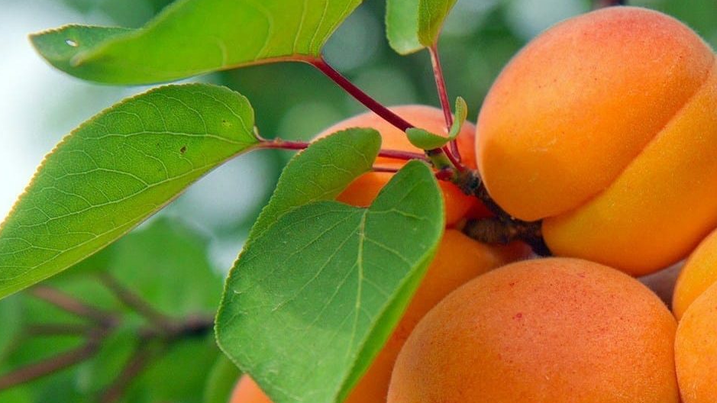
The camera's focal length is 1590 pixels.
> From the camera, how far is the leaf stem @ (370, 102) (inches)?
It's 10.0 inches away.
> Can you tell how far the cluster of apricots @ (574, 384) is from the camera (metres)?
Somewhere near 0.240 metres.
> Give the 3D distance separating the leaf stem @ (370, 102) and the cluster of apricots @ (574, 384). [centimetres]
It comes to 5.7 centimetres.
